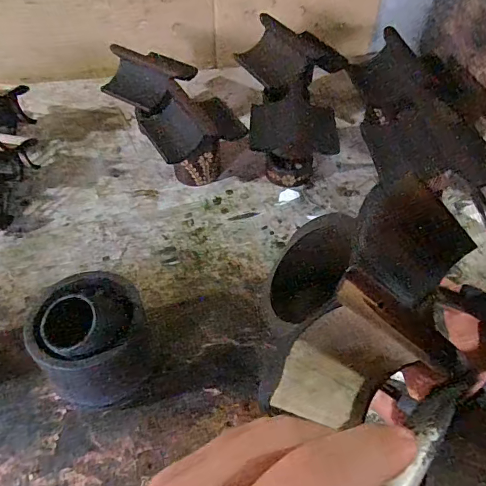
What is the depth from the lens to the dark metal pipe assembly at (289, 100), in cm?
66.5
